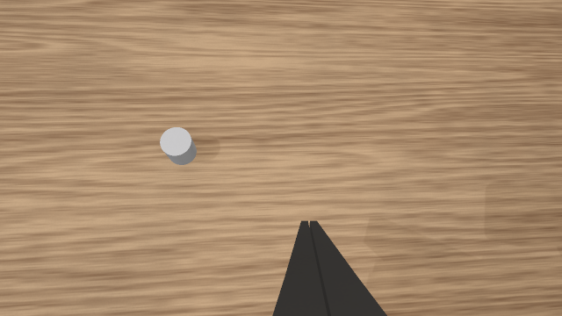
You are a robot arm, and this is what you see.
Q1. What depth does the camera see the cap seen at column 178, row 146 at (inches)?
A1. 7.0 in

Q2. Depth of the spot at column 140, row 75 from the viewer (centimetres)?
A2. 21.0 cm

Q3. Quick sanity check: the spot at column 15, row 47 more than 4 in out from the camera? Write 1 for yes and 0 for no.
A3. 1

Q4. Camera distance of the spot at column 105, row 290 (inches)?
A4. 6.7 in

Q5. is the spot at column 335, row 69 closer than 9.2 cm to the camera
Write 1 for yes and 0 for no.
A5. 0

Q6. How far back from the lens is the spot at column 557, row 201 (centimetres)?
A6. 21.0 cm

